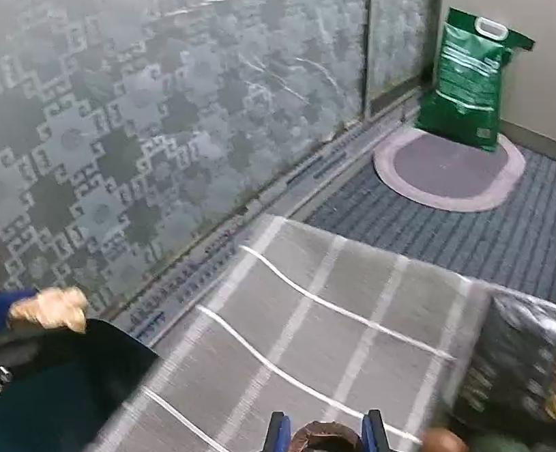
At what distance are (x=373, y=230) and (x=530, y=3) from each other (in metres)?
0.86

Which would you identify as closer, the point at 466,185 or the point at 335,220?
the point at 335,220

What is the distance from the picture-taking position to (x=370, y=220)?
0.95m

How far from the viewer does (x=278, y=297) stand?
187 mm

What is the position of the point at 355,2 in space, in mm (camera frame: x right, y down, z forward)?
(153, -506, 828)

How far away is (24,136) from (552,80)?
1.32 meters

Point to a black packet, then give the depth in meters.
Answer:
(547, 379), 0.124 meters

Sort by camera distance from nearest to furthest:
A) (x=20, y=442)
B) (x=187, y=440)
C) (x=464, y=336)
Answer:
1. (x=187, y=440)
2. (x=464, y=336)
3. (x=20, y=442)

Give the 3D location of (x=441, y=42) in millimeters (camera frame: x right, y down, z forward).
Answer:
(475, -589, 1139)

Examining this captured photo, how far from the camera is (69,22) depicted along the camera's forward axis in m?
0.40

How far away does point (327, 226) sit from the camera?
0.94 meters

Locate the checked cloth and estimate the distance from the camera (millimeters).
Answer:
[361,318], 183 millimeters

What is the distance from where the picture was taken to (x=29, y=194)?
0.44 meters

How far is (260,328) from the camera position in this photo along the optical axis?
0.568 ft

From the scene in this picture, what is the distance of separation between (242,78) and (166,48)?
17.0 centimetres

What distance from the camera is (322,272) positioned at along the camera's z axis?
0.20 m

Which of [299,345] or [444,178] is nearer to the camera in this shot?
[299,345]

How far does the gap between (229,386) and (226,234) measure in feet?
2.05

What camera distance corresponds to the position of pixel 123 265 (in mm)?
599
